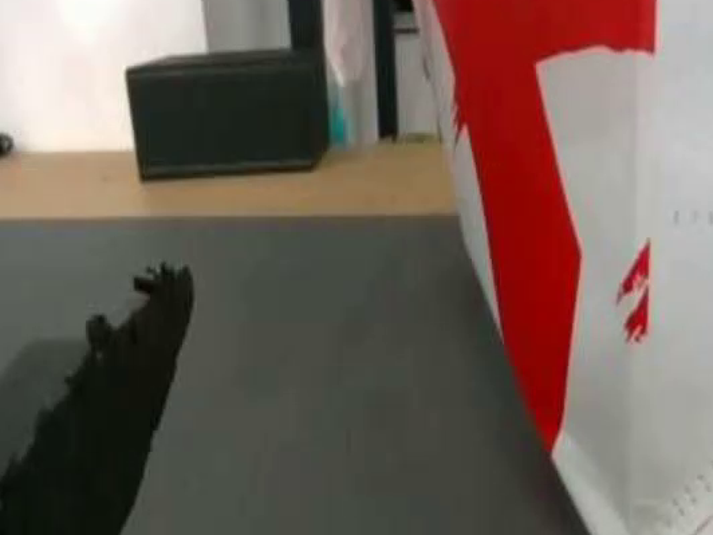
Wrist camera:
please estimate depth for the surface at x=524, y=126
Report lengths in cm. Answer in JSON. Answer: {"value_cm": 20.9}
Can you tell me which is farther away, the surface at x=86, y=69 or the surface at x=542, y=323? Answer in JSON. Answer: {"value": "surface at x=86, y=69"}
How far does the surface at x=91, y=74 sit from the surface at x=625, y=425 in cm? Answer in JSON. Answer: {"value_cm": 88.6}
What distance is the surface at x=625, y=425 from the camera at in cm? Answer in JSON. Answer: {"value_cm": 20.0}
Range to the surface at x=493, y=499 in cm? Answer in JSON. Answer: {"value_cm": 27.2}
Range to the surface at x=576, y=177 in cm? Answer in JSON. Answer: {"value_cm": 19.6}
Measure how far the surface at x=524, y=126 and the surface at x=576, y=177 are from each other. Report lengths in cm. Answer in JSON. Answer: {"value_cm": 2.3}
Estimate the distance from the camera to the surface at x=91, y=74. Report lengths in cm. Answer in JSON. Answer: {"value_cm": 92.9}
